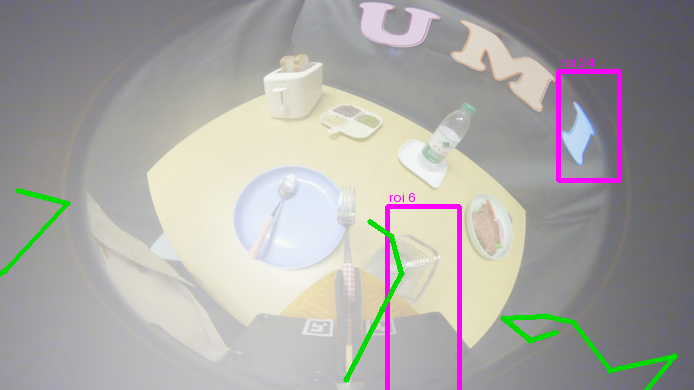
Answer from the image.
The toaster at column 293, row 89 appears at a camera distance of 0.356 metres.
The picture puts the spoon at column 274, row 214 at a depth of 0.298 metres.
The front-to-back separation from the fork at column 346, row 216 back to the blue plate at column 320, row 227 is 0.103 metres.
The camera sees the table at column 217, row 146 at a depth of 0.386 metres.
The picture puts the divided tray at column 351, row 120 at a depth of 0.477 metres.
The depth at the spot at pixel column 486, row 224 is 0.339 metres.
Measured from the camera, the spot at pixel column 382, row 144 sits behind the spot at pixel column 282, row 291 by 0.211 metres.
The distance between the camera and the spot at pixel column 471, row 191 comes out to 0.435 metres.
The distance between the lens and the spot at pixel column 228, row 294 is 0.228 metres.
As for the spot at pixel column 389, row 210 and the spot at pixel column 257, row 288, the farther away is the spot at pixel column 389, row 210.
